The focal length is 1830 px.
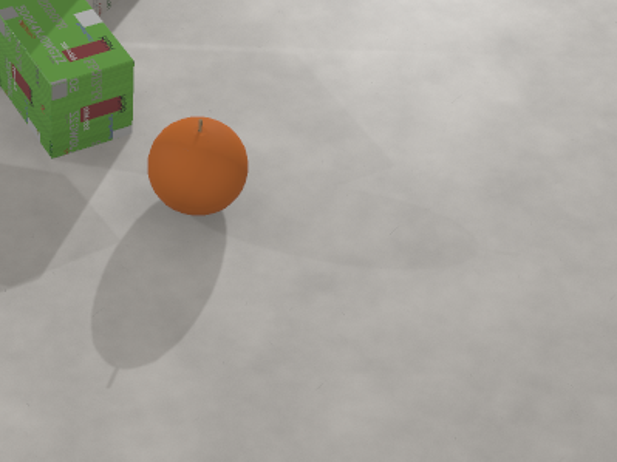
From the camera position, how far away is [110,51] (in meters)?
1.322

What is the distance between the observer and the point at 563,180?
1372 mm

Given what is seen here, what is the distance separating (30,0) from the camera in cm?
135.7

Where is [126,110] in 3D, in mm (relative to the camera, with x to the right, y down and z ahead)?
(-135, -89, 1346)

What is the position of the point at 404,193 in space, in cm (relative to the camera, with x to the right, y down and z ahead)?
(7.0, -2.7, 134.5)

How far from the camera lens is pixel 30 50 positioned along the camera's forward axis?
1.315m

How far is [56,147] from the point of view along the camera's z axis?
1.333 metres

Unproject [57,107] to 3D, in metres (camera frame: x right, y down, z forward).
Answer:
(-0.180, -0.089, 1.307)

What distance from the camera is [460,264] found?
1.297m

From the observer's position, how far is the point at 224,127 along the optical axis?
1288 millimetres

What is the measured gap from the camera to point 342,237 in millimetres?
1307

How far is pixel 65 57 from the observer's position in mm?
1312
